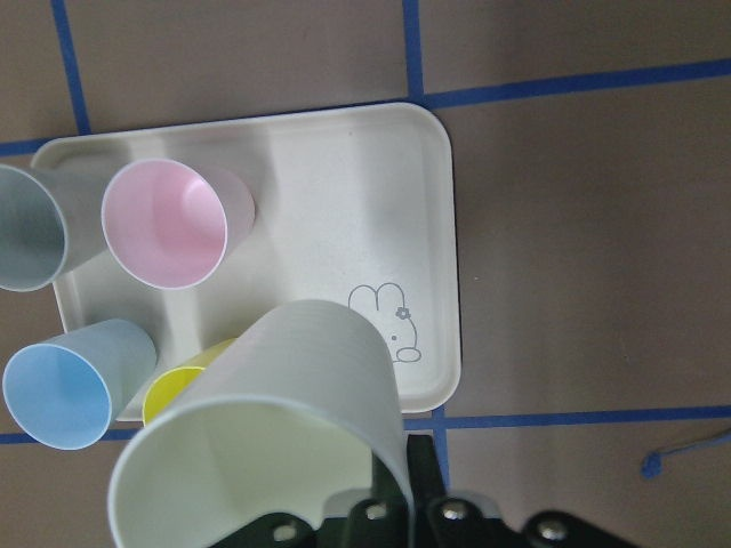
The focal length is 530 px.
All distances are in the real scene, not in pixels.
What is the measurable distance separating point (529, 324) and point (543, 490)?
0.139 metres

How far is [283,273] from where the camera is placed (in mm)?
391

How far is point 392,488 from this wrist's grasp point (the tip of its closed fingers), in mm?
35

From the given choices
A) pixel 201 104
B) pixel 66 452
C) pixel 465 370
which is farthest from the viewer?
pixel 66 452

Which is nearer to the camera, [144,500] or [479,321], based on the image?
[144,500]

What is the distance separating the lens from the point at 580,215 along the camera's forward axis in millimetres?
359

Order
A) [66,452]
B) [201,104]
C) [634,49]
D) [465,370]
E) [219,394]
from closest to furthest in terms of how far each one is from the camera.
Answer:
[219,394] → [634,49] → [201,104] → [465,370] → [66,452]

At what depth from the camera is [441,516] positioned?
11.2cm

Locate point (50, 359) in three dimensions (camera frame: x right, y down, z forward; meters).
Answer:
(-0.220, 0.058, 0.367)

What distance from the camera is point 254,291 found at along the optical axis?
1.303 feet

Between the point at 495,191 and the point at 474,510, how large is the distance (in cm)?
27.7

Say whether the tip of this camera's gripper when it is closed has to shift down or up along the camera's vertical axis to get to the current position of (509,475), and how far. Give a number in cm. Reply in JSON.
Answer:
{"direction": "down", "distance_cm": 9.9}

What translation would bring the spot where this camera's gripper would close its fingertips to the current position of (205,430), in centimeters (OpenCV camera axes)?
(-6.5, -0.7, 1.2)

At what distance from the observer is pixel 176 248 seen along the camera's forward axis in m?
0.351

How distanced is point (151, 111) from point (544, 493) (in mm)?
411

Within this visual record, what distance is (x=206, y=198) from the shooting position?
37.1 cm

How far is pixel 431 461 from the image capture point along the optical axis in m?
0.140

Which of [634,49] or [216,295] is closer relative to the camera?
[634,49]

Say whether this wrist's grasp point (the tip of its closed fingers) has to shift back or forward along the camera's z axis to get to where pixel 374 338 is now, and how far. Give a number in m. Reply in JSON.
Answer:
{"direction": "forward", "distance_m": 0.024}

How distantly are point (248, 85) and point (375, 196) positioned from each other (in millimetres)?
114

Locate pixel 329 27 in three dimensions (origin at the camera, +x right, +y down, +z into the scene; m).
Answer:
(-0.025, -0.161, 0.344)

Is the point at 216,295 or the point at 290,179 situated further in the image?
the point at 216,295

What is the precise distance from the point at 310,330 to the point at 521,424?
0.957 feet

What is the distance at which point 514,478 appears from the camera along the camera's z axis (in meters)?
0.416

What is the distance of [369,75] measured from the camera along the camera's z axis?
350 mm

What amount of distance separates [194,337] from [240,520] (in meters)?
0.264

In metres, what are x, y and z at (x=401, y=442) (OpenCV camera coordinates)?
(0.009, 0.045, 0.145)
